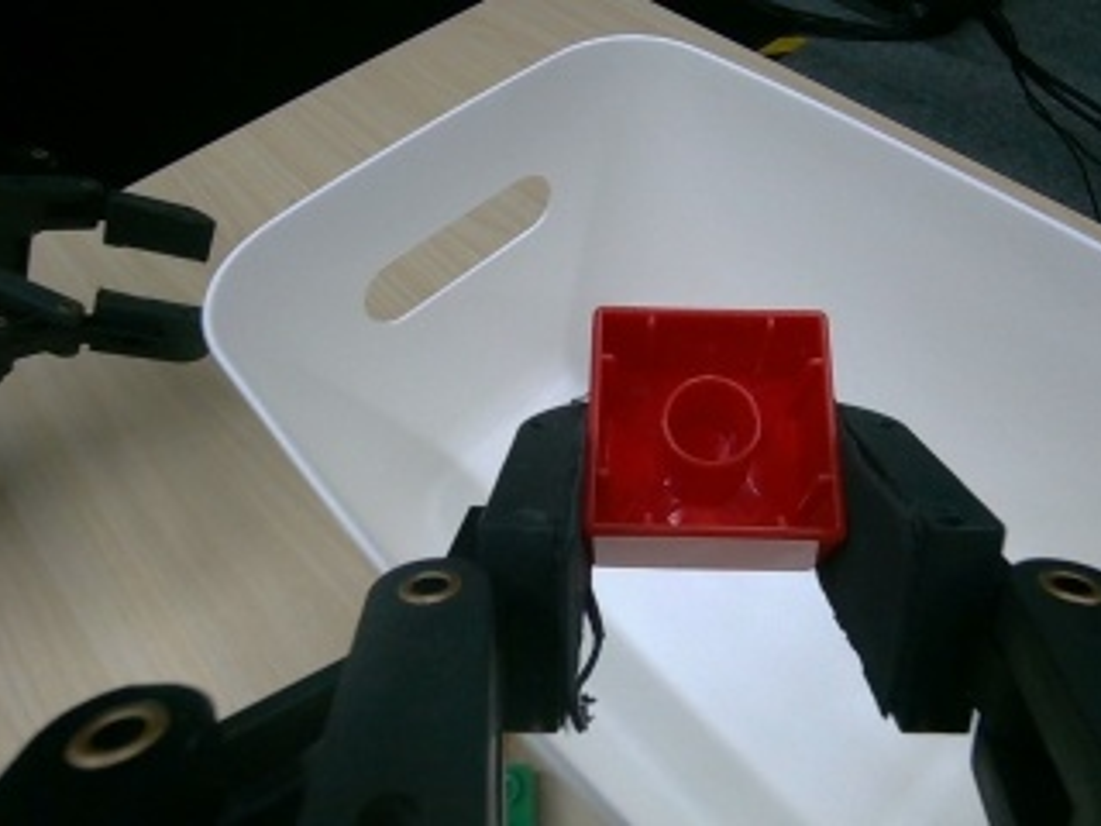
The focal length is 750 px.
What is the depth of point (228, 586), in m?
0.31
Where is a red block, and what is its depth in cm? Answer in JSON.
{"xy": [713, 483], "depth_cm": 9.5}
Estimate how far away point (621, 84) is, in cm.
26.9
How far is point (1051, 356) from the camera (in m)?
0.22
